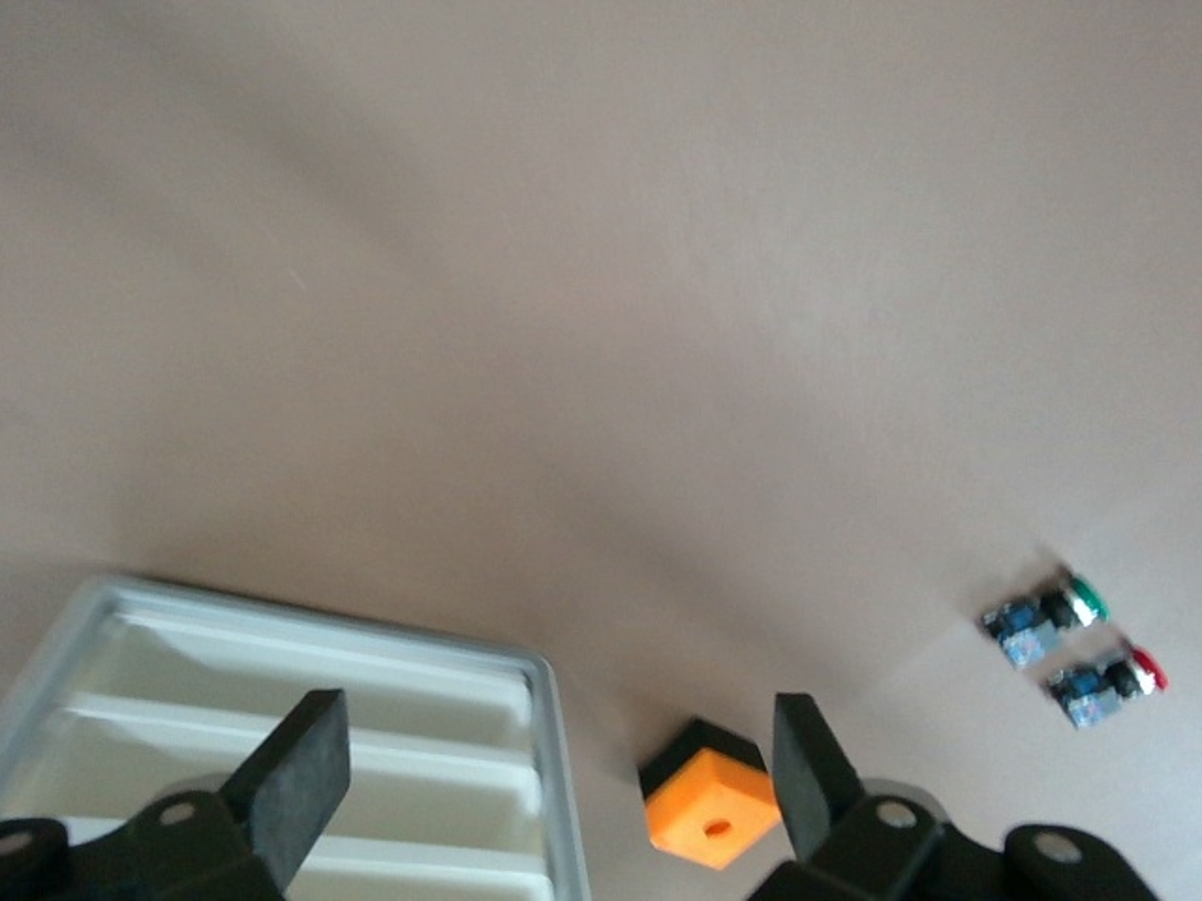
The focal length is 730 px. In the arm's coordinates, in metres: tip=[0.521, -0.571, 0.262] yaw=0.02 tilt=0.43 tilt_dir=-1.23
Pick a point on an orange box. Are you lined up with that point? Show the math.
Orange box: pixel (707, 789)
Where the gripper would land: (514, 342)
Error right in the image ≈ 0.110 m
Error up in the image ≈ -0.329 m
Image right, in the arm's axes = (cos(yaw), sin(yaw)) = (cos(0.02), sin(0.02)) = (1.000, 0.020)
Image up, in the arm's axes = (-sin(yaw), cos(yaw)) = (-0.020, 1.000)
Move = error right * image right + error up * image up = 0.110 * (1.000, 0.020) + (-0.329) * (-0.020, 1.000) = (0.117, -0.327) m
Target = tip + move = (0.521, -0.571) + (0.117, -0.327) = (0.638, -0.898) m
Distance to move = sqrt(0.117^2 + (-0.327)^2) = 0.347 m
Lined up (within 0.02 m)? 0.347 >= 0.02, so no
